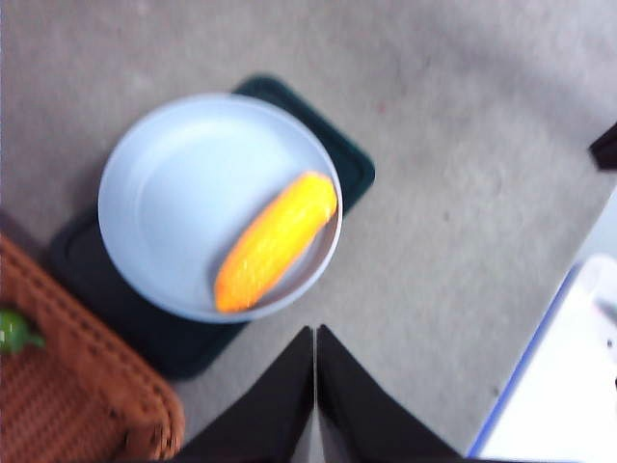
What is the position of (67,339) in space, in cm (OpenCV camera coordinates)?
(-17.1, 7.4, 30.3)

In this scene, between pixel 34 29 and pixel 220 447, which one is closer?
pixel 220 447

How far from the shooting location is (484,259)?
17.14 inches

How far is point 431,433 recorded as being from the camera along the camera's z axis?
72 millimetres

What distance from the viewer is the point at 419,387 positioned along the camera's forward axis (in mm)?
379

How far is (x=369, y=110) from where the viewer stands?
0.475m

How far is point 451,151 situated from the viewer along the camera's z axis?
0.474 meters

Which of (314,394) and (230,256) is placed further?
(230,256)

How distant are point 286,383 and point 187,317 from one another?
293 mm

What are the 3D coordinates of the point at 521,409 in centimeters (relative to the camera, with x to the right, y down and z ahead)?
(18.0, 15.6, 38.6)

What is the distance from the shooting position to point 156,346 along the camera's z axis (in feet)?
1.147

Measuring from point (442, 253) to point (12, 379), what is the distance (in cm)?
37.3

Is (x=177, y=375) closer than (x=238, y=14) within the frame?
Yes

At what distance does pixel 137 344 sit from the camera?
347 millimetres

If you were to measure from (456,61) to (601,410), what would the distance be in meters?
0.395

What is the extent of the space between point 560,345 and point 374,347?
0.181m

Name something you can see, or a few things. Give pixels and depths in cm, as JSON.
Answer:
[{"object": "flat black tray", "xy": [146, 329], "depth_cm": 35.3}, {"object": "light-blue plate", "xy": [184, 184], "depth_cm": 40.4}, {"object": "brown wicker basket", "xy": [67, 387], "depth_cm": 32.3}, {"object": "corn", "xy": [277, 240], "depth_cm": 35.2}]

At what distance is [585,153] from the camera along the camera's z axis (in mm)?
506
